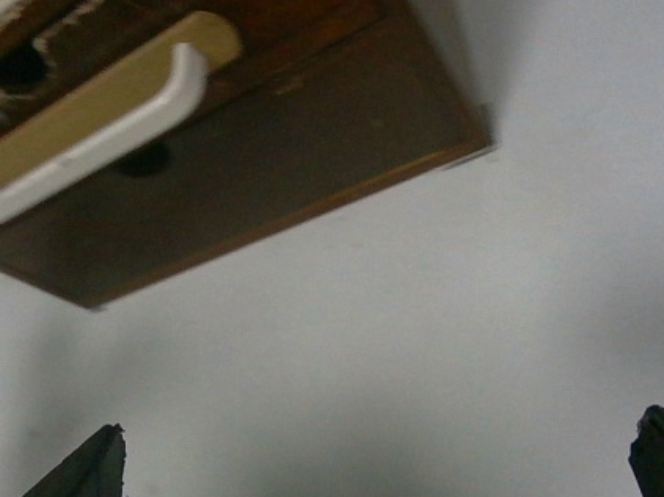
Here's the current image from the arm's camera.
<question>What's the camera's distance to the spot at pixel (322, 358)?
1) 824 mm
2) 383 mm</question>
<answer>2)</answer>
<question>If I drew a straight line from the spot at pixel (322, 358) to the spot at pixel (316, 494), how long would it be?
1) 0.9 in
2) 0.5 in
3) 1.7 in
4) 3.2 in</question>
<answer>4)</answer>
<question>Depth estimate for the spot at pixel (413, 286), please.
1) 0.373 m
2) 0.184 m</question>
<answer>1)</answer>
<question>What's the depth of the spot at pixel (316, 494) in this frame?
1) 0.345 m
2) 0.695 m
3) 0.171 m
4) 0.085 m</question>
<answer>1)</answer>
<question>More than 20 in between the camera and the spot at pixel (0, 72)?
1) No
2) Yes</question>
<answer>1)</answer>
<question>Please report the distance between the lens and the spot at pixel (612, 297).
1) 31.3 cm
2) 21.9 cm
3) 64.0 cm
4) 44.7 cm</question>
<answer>1)</answer>
